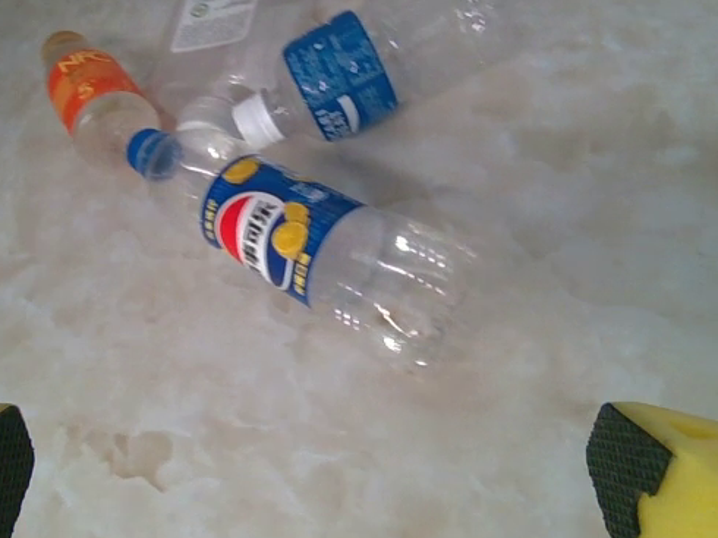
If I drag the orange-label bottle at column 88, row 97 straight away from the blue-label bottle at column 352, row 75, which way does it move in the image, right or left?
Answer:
left
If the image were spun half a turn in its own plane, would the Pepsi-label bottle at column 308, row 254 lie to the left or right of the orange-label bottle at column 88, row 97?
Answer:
left
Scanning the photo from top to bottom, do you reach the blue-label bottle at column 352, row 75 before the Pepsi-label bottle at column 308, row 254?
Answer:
yes
